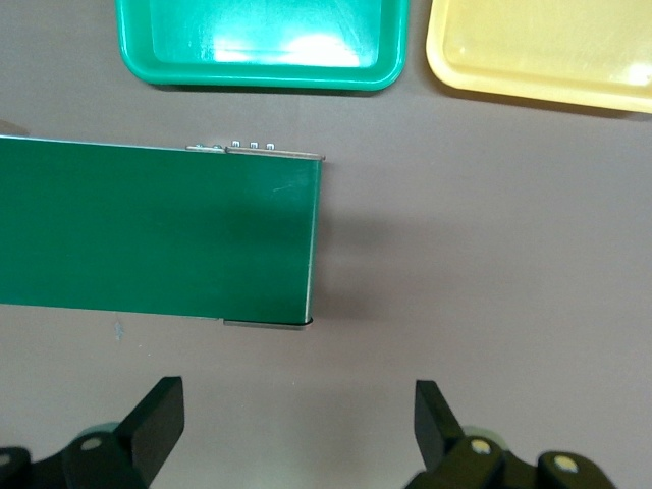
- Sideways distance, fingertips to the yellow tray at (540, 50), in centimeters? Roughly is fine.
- 21 centimeters right.
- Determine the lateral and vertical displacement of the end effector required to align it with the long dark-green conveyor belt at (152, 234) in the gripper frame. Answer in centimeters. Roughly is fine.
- 14 centimeters left / 5 centimeters up.
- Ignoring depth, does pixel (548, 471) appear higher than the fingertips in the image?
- No.
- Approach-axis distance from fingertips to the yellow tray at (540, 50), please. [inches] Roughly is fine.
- About 9 inches.
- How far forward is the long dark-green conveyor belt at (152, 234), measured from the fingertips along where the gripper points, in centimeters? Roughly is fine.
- About 19 centimeters.
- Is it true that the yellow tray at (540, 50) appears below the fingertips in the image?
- No.
